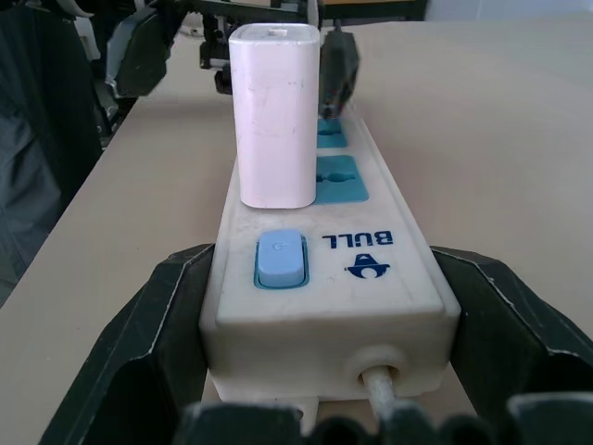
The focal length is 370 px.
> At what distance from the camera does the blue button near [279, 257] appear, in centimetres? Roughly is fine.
~8 centimetres
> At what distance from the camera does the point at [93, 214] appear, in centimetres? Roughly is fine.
~18 centimetres
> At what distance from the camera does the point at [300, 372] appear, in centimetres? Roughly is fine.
~8 centimetres
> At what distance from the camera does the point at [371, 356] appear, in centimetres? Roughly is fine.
~8 centimetres
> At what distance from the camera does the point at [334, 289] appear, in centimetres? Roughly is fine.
~8 centimetres
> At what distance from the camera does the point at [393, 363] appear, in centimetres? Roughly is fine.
~8 centimetres
